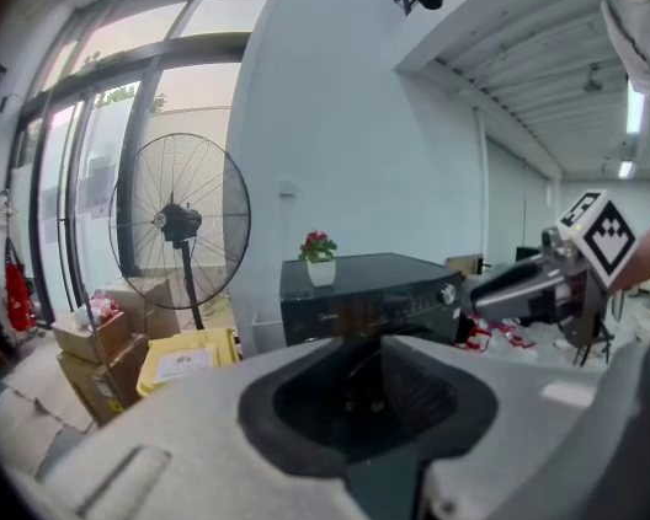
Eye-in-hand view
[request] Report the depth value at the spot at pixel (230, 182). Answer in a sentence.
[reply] The distance between the lens and the spot at pixel (230, 182) is 90.9 cm.
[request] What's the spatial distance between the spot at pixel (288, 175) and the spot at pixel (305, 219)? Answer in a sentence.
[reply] The 3D distance between the spot at pixel (288, 175) and the spot at pixel (305, 219) comes to 28.7 cm.
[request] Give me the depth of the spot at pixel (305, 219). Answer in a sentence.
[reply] The spot at pixel (305, 219) is at a depth of 111.5 cm.
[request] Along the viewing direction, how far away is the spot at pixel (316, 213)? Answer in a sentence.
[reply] The spot at pixel (316, 213) sits 111.9 cm from the camera.
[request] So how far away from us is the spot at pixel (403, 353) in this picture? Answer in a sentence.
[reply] The spot at pixel (403, 353) appears at a camera distance of 7.8 cm.
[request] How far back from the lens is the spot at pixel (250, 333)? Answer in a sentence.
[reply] The range from the camera to the spot at pixel (250, 333) is 116.9 cm.
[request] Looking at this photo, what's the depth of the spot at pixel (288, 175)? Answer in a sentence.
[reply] Looking through the camera, the spot at pixel (288, 175) is about 104.7 cm away.
